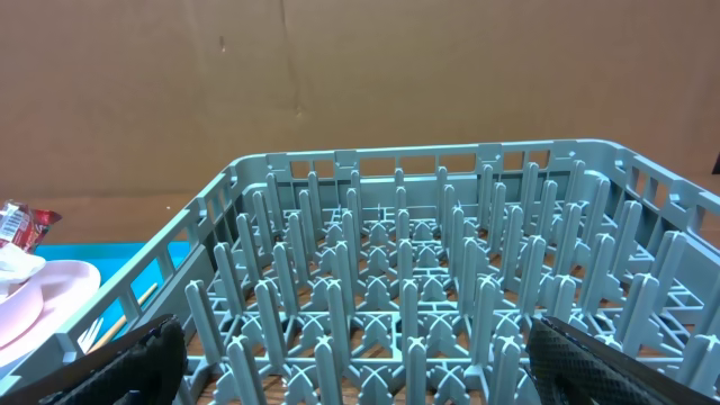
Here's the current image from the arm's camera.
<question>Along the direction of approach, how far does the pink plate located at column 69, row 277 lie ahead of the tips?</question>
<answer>Around 0.256 m.</answer>
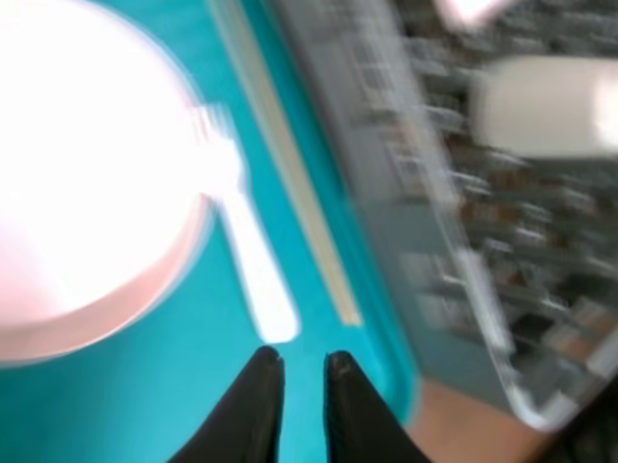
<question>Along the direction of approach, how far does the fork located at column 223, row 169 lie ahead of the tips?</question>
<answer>Around 0.201 m.</answer>
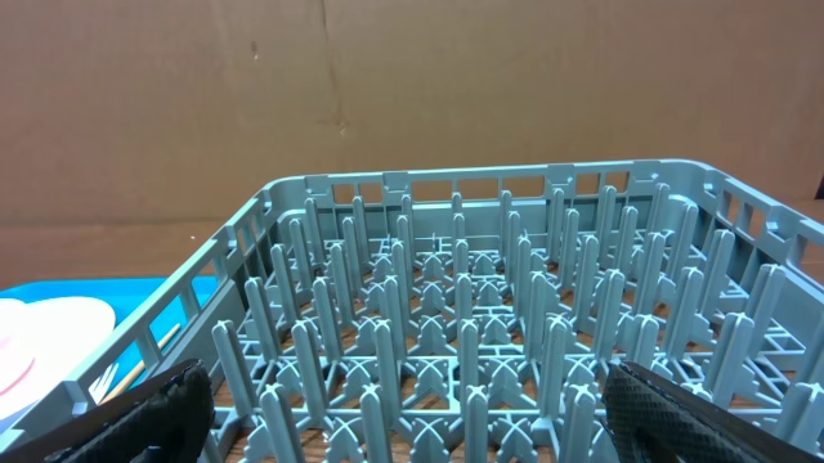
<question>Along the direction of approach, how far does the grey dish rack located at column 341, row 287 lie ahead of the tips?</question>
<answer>Around 0.258 m.</answer>
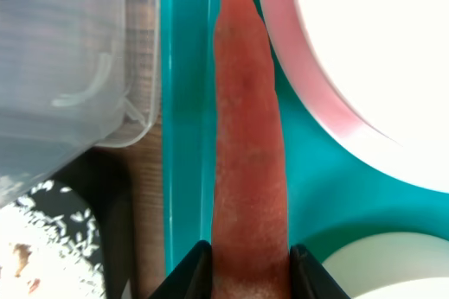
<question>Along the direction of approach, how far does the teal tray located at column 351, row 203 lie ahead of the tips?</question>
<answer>Around 0.049 m.</answer>
